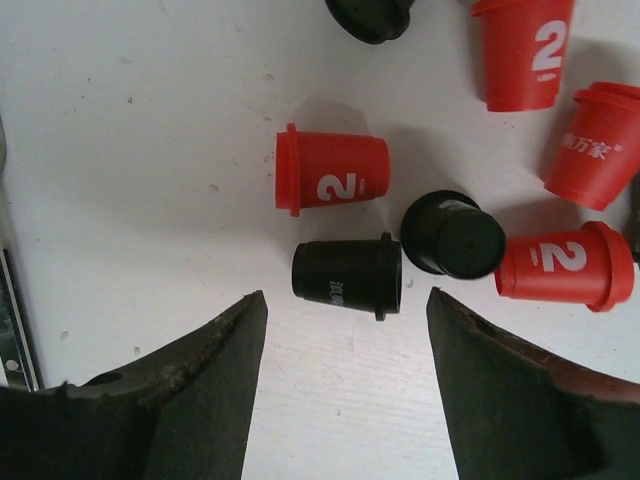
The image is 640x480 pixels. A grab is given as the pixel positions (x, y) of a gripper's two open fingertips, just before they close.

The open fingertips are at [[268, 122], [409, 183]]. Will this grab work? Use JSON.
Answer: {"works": true}

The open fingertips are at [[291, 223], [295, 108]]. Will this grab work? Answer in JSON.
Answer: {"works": true}

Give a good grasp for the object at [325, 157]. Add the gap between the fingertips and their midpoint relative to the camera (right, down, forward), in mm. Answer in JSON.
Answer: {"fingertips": [[267, 169], [403, 166]], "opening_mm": 57, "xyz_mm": [6, -31, 164]}

